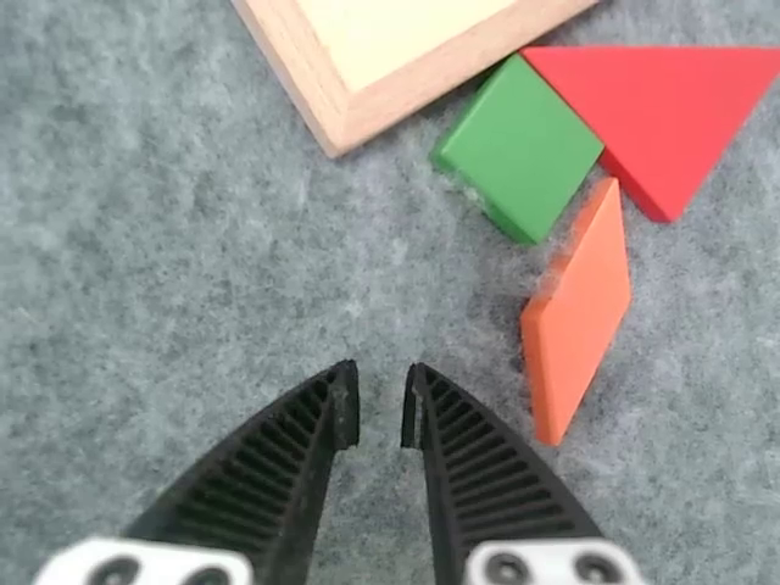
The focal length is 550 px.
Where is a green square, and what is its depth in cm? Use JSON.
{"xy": [523, 146], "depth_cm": 13.3}
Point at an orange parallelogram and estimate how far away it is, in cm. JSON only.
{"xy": [575, 306], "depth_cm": 14.1}
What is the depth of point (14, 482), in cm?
10.6
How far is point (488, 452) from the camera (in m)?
0.096
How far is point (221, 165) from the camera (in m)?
0.117
